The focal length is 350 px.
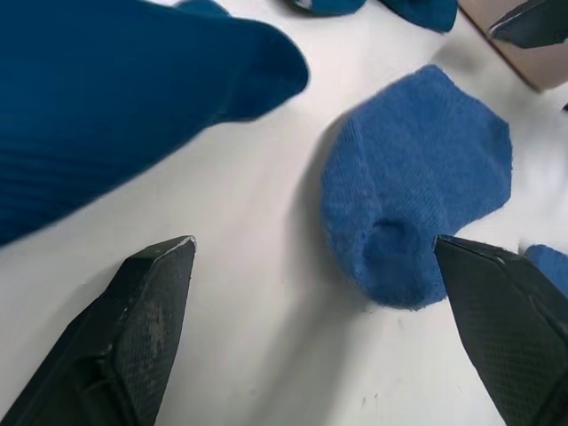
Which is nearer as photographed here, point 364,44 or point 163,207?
point 163,207

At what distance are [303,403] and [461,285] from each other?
0.180 feet

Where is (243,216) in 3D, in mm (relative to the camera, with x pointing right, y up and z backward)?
(-13, -2, -118)

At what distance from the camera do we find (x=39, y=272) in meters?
0.085

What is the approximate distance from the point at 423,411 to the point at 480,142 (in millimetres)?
136

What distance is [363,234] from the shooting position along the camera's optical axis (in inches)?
4.54

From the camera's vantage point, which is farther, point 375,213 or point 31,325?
point 375,213

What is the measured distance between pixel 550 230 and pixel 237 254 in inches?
7.95

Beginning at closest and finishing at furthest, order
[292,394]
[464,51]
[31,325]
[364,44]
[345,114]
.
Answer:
[31,325] < [292,394] < [345,114] < [364,44] < [464,51]

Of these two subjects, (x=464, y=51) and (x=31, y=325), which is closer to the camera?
(x=31, y=325)

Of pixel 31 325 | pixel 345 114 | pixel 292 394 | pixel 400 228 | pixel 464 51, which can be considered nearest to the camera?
pixel 31 325

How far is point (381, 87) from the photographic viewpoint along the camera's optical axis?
19.1cm

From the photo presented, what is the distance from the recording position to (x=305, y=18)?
0.186m

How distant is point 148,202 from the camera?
0.105 m

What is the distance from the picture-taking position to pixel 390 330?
12.3 centimetres

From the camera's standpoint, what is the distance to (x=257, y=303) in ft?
0.350

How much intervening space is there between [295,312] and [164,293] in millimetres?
48

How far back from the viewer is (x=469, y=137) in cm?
18.0

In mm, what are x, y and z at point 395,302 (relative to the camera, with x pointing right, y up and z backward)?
(36, -29, -115)

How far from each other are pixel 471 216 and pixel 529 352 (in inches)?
4.29

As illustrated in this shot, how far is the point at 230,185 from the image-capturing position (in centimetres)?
12.1

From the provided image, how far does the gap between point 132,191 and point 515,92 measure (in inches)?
12.14

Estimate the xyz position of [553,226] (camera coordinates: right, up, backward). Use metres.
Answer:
(0.165, -0.009, -0.213)
